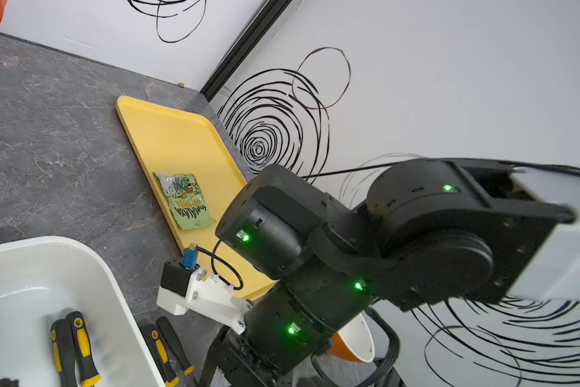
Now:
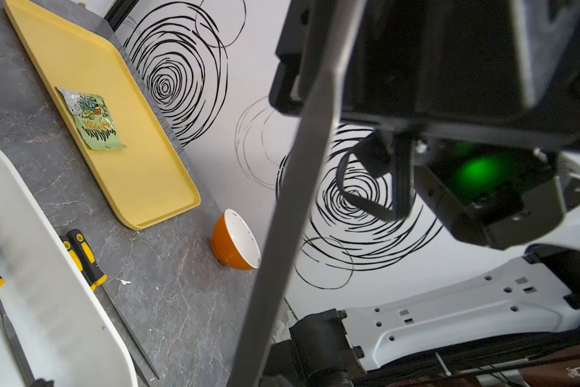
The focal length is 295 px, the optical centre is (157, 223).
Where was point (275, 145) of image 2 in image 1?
hidden
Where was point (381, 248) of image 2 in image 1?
[569, 355]
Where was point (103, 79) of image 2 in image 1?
[197, 154]
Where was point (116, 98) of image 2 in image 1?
[207, 172]
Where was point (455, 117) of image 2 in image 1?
moved
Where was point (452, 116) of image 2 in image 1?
moved
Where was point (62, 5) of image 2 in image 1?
[163, 91]
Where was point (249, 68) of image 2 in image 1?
[356, 128]
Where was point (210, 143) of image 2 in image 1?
hidden
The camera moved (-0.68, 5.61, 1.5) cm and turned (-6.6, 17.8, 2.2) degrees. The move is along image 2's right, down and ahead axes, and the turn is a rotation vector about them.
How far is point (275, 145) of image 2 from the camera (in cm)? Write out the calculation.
Same point in image 1: hidden, so can't triangulate
Depth by eye ≈ 67.8 cm
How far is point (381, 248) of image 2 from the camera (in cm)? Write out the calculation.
Same point in image 1: (569, 355)
Lens distortion: small, but non-square pixels can throw off triangulation
Depth by eye ≈ 63.2 cm
